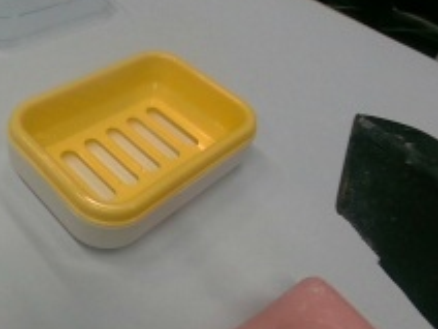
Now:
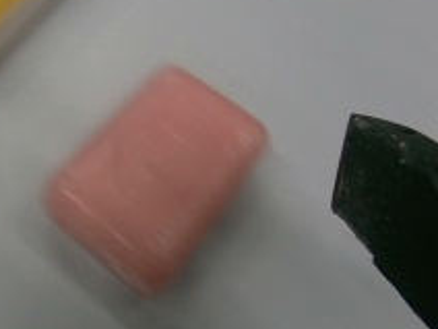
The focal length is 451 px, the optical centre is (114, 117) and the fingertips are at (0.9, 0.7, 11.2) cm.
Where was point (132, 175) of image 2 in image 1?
out of view
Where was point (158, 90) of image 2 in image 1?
[302, 296]
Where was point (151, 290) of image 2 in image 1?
out of view
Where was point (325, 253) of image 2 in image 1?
out of view
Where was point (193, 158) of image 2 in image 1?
out of view
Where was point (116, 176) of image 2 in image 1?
out of view
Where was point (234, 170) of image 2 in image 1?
out of view
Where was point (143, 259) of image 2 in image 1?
out of view
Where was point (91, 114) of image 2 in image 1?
[226, 296]
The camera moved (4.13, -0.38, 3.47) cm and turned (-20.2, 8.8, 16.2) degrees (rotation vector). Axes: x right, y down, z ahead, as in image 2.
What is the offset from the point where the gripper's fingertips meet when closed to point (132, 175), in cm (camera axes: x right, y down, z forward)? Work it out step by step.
In image 1: out of view, so can't triangulate
Depth ≈ 15.5 cm
Right of the camera = (x - centre x) * depth / focal length = (132 - 114) * 15.5 / 451 = 0.6 cm
Down from the camera = (y - centre y) * depth / focal length = (175 - 117) * 15.5 / 451 = 2.0 cm
Offset = (right, down, depth) - fingertips = (0.6, 2.0, 15.5) - (0.9, 0.7, 11.2) = (-0.3, 1.3, 4.3) cm
Would closing now pinch that exact spot? no
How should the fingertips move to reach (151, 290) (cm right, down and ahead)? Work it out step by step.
In image 1: out of view, so can't triangulate
Depth ≈ 14.5 cm
Right of the camera = (x - centre x) * depth / focal length = (151 - 114) * 14.5 / 451 = 1.2 cm
Down from the camera = (y - centre y) * depth / focal length = (290 - 117) * 14.5 / 451 = 5.6 cm
Offset = (right, down, depth) - fingertips = (1.2, 5.6, 14.5) - (0.9, 0.7, 11.2) = (0.3, 4.9, 3.3) cm
Would closing now pinch that exact spot? no
